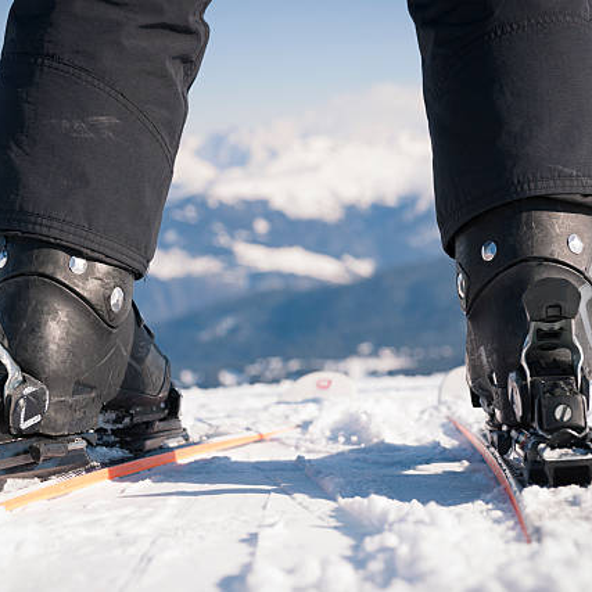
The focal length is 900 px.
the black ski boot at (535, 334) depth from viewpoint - 74.2 centimetres
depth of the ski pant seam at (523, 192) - 79.7 centimetres
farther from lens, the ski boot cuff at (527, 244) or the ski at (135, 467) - The ski
